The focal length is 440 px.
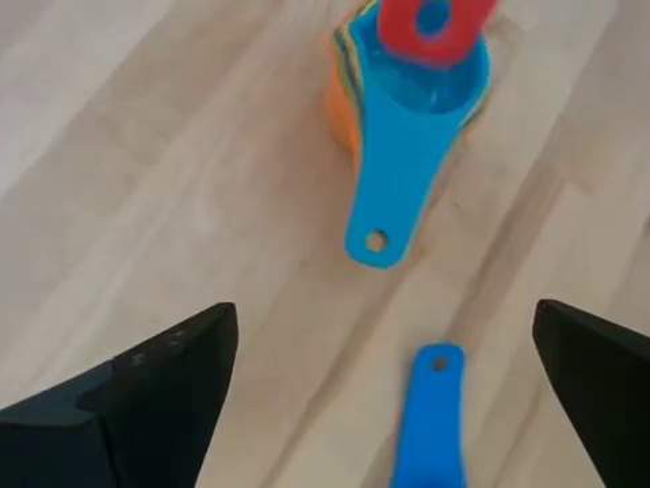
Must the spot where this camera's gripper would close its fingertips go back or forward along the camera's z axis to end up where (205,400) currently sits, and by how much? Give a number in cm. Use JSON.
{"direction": "back", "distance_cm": 2.2}

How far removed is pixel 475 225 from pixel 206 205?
0.158 m

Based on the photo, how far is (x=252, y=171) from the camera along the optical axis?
24.6 centimetres

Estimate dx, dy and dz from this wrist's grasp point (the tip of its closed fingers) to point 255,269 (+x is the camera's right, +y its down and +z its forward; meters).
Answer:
(-0.053, -0.007, 0.129)

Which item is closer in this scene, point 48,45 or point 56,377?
point 56,377

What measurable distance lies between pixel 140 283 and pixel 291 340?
0.271 feet

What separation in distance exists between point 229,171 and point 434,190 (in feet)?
0.394

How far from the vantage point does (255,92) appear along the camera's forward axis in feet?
0.833

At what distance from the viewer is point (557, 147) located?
285 mm

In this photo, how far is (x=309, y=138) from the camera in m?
0.255

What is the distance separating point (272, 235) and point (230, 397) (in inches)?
3.44

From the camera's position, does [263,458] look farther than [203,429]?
Yes

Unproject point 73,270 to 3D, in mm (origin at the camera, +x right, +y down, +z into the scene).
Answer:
(-124, 13, 223)

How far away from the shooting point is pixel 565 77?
0.295 meters

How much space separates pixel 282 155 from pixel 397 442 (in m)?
0.171

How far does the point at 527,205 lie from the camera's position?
274 millimetres

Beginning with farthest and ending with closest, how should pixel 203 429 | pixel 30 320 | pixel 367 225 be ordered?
pixel 30 320
pixel 367 225
pixel 203 429

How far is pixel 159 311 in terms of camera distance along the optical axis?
22.6 centimetres

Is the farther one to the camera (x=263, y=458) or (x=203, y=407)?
(x=263, y=458)

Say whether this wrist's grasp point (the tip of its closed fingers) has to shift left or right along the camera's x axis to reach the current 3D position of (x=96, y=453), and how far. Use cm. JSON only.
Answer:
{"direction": "left", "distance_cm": 4.5}

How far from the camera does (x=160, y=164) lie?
238mm

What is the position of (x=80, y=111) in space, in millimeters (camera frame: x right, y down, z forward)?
(-127, -69, 235)

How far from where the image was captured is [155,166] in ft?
0.779

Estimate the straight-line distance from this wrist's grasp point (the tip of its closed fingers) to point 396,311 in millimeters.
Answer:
142

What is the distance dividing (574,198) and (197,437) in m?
0.281

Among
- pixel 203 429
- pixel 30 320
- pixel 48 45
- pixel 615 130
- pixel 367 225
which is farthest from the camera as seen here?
pixel 615 130

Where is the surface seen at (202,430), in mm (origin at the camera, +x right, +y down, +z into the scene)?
(-24, 37, 87)
